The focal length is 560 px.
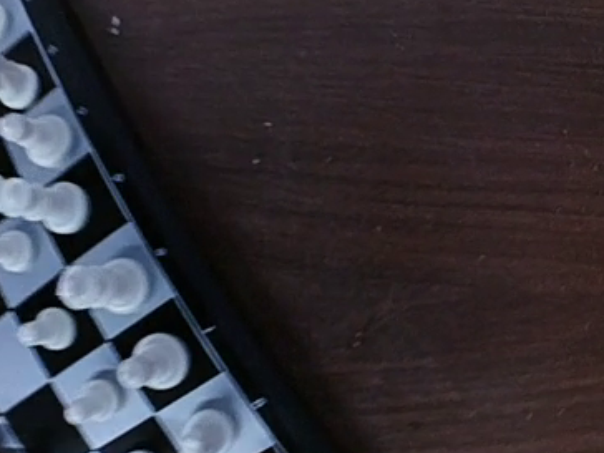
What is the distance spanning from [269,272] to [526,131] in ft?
0.367

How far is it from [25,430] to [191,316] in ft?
0.293

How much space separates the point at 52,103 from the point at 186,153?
0.190ft

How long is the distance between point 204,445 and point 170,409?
32 millimetres

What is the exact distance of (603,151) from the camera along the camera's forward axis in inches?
7.82

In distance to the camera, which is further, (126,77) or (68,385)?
(126,77)

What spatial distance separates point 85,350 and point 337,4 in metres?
0.165

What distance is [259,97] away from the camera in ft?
0.699

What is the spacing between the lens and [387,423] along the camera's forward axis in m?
0.203

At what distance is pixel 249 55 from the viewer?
0.703 feet

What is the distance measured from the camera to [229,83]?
0.214m

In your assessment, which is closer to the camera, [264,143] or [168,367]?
[168,367]

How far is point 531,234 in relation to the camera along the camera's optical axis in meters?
0.201

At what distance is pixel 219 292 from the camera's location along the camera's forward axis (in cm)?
19.6

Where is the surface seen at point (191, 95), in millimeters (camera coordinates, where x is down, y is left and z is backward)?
(-51, 44, -216)

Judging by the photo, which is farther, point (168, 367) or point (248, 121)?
point (248, 121)

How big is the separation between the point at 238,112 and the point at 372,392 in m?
0.118

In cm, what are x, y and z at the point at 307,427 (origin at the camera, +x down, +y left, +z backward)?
(7.1, -0.1, -19.2)

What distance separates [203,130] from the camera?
0.215 meters

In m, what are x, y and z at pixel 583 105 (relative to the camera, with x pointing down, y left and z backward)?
(-0.048, -0.111, -0.200)

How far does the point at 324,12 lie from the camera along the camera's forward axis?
0.212 meters
